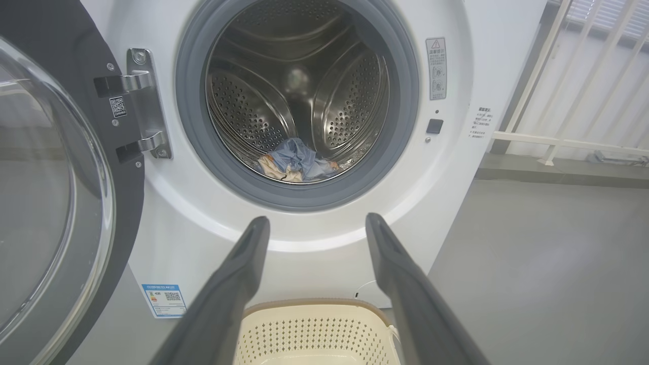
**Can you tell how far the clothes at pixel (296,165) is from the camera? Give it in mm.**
503 mm.

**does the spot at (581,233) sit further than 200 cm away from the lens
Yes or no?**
No.

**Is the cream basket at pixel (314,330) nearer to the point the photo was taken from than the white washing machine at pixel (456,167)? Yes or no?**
No.

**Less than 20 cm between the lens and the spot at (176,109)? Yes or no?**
No.

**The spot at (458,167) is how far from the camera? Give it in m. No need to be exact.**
0.40 m.

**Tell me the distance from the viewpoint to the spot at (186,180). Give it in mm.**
372 mm.

